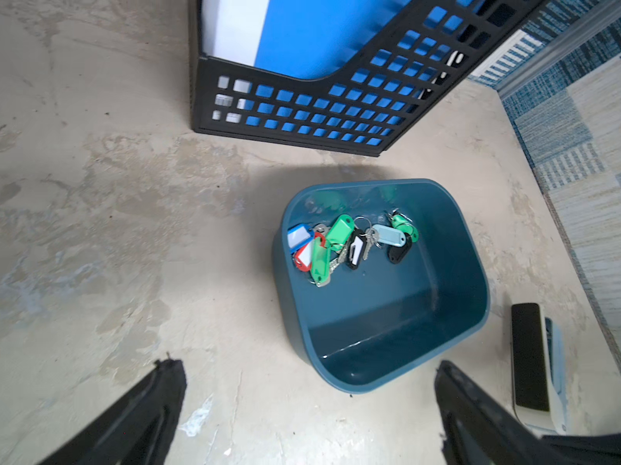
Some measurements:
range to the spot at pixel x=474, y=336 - 0.362 m.
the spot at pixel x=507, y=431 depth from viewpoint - 0.068 m.
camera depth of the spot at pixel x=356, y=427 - 0.255 m.
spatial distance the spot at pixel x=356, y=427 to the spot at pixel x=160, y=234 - 0.249 m.
